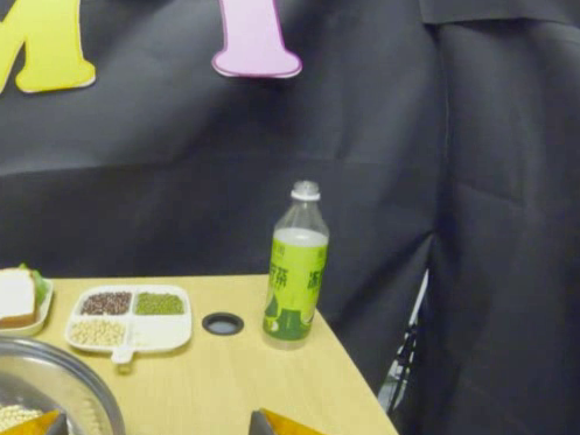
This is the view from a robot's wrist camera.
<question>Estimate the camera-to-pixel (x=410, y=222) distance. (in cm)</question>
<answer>87.6cm</answer>
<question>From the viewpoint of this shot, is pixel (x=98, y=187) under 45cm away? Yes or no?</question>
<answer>No</answer>
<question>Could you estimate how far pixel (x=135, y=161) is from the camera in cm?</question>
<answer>64.5cm</answer>
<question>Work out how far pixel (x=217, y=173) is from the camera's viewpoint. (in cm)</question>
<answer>71.5cm</answer>
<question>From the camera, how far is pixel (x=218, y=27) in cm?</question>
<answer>64.3cm</answer>
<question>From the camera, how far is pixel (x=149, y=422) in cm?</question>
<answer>27.7cm</answer>
